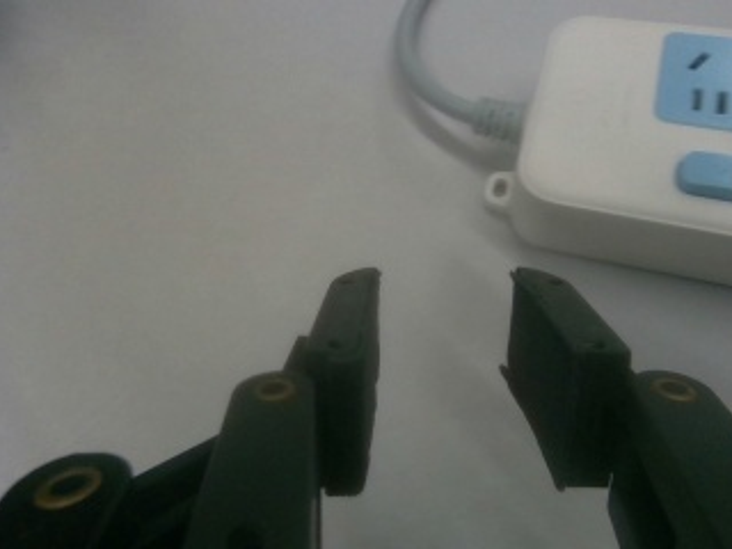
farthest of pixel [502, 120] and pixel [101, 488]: pixel [502, 120]
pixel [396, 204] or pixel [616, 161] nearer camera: pixel [616, 161]
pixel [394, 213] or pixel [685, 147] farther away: pixel [394, 213]
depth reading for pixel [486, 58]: 0.187 m
